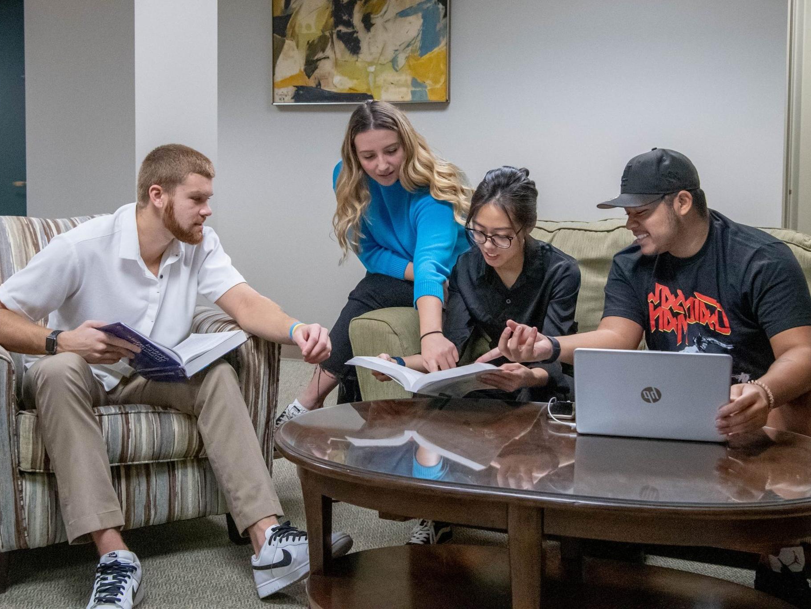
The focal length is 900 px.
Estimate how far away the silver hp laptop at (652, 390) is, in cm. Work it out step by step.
Edges: (575, 387), (729, 396)
Actual size across the line of sight ≈ 27.2 cm
Size in the image = sqrt((729 - 575)^2 + (396 - 387)^2) = 154 px
Depth = focal length * actual size / size in the image = 900 * 27.2 / 154 = 159.0 cm
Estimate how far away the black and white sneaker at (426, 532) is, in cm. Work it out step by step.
Edges: (405, 543), (452, 526)
Actual size across the line of sight ≈ 12.5 cm
Size in the image = sqrt((452 - 405)^2 + (543 - 526)^2) = 50 px
Depth = focal length * actual size / size in the image = 900 * 12.5 / 50 = 225.0 cm
